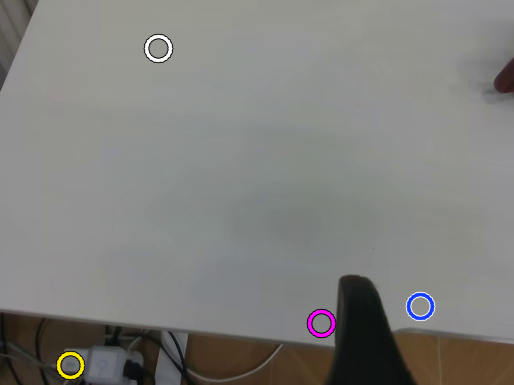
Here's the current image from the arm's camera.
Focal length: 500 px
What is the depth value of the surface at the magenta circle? About 462 mm.
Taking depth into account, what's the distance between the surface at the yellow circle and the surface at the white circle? Around 767 mm, point to point.
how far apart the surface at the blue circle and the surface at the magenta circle 96 mm
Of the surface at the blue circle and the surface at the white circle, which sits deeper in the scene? The surface at the white circle.
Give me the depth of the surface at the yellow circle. Its depth is about 1073 mm.
